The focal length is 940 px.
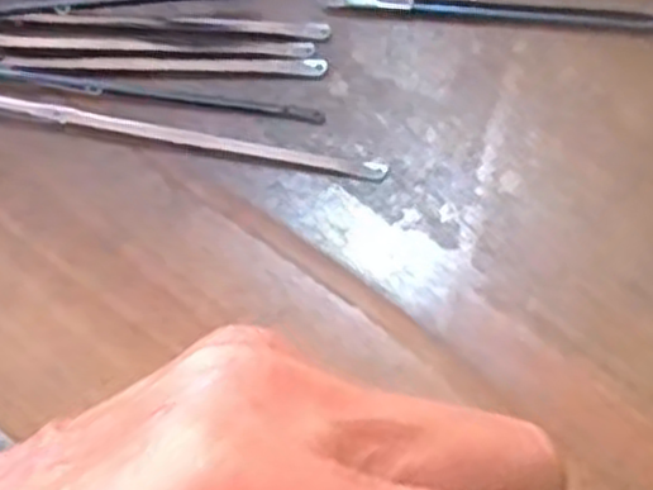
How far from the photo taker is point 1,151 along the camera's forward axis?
288mm

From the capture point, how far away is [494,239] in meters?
0.255

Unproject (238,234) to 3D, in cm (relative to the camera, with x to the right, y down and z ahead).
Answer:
(-2.3, -0.3, 26.8)

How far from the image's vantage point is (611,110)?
25.7 cm

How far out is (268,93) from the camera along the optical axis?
27.6 cm

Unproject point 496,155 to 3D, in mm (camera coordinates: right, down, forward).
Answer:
(48, -26, 262)

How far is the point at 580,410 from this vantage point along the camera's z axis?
239mm

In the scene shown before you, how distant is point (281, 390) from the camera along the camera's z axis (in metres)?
0.135

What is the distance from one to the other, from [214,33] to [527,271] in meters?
0.114

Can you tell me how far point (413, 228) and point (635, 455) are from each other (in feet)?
0.281

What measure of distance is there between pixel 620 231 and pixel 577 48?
0.188ft

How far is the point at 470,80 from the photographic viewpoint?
268 mm

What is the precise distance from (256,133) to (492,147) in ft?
0.221

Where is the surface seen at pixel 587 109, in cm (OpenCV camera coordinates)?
(7.4, -3.9, 25.9)

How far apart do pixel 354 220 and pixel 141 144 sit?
6.5 cm

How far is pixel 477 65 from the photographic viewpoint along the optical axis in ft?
0.881

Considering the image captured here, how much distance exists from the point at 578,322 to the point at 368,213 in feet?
0.216

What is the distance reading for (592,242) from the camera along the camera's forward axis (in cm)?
24.7
